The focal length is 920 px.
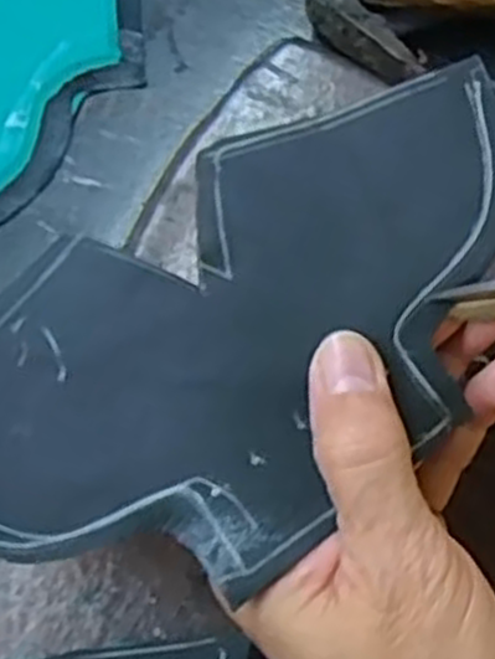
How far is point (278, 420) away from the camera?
227mm

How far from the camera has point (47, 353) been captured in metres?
0.23

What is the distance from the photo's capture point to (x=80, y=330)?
23.2 centimetres

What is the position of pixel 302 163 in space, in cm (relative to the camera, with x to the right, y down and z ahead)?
(1.5, -4.3, 24.0)

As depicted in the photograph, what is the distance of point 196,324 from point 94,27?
191 mm

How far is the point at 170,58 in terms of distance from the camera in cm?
37.3

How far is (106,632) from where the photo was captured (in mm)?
285

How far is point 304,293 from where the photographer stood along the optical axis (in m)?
0.23

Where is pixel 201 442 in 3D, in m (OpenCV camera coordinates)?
(-0.011, 0.027, 0.226)

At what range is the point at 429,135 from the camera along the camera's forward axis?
24.2 cm

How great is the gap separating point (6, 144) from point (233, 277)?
0.17 meters

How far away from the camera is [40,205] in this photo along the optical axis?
35.7 centimetres

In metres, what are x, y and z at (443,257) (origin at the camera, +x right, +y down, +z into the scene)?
(0.050, -0.018, 0.231)

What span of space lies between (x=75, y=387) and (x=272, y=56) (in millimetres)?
171

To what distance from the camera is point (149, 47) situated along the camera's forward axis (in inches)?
14.75

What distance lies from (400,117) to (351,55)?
0.10m

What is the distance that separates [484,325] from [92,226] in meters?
0.17
